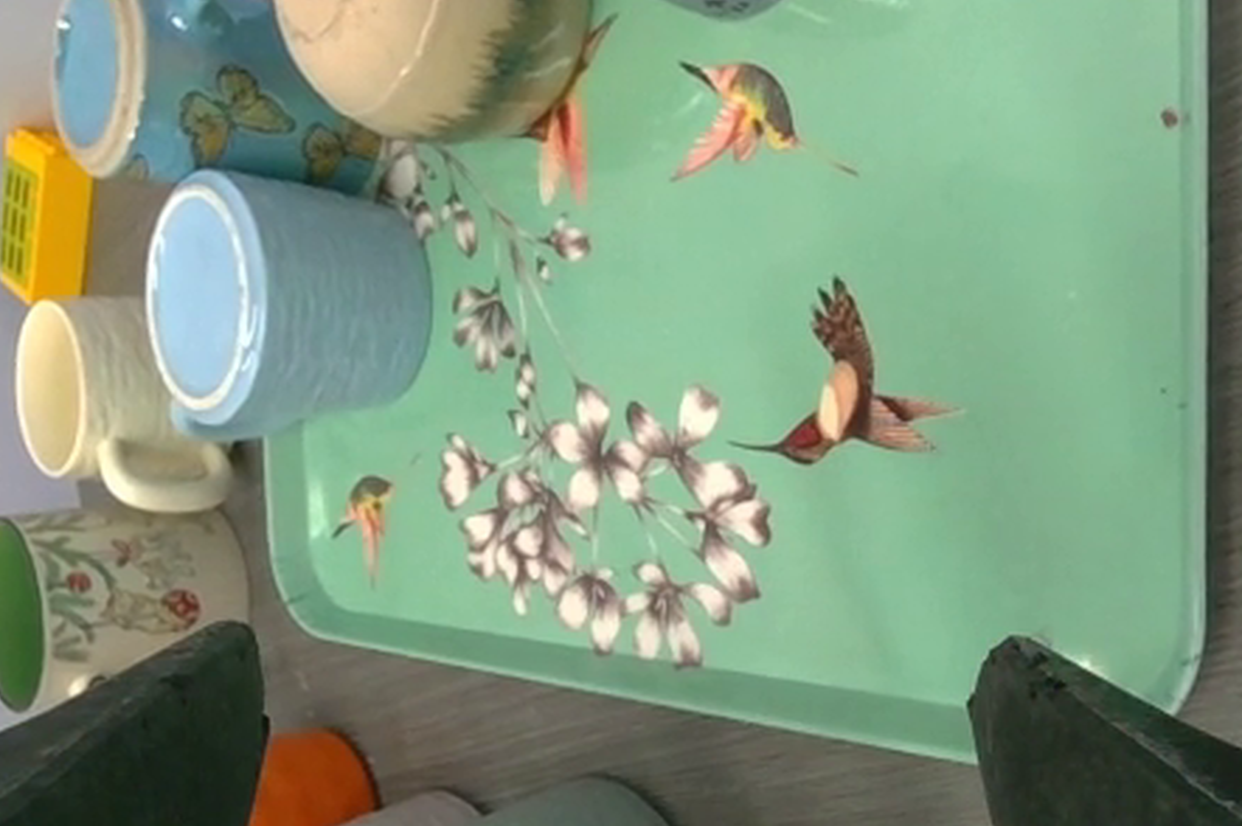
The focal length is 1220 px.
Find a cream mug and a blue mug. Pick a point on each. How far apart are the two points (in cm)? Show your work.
Cream mug: at (96, 425), depth ≈ 59.7 cm
Blue mug: at (178, 88), depth ≈ 46.7 cm
Gap in the image plane ≈ 15.0 cm
Depth gap = 59.7 - 46.7 = 13.0 cm
Distance = sqrt(gap in the image plane^2 + depth gap^2) = sqrt(15.0^2 + 13.0^2) = 19.8 cm
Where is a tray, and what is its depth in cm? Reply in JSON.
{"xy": [998, 88], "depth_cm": 33.4}
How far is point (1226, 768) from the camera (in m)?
0.097
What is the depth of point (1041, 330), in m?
0.331
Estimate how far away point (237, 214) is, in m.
0.464
